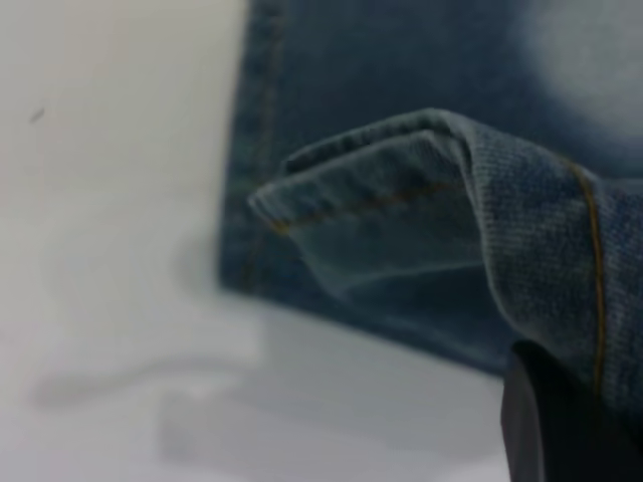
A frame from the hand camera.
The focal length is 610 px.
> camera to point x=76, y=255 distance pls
0.236 m from the camera.
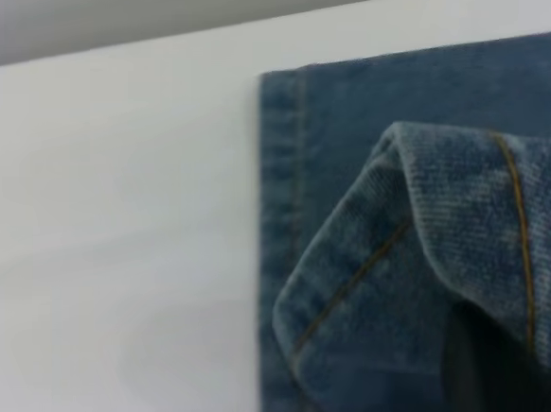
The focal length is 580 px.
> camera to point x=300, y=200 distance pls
0.194 m from the camera.
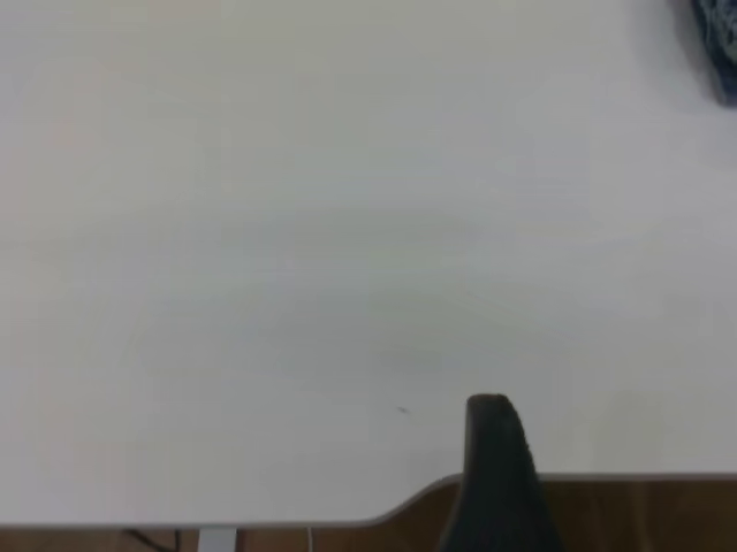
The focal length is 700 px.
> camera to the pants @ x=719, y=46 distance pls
0.504 m from the camera.
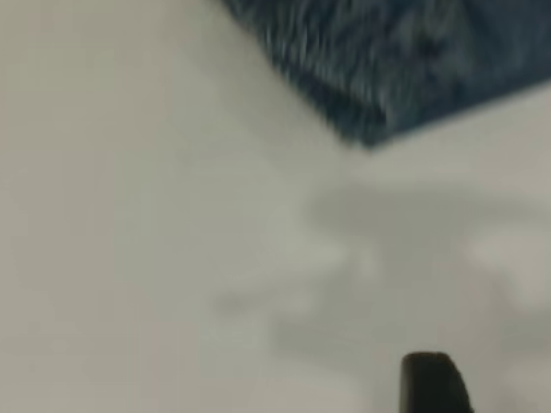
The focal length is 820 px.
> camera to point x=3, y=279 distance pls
0.487 m from the camera.
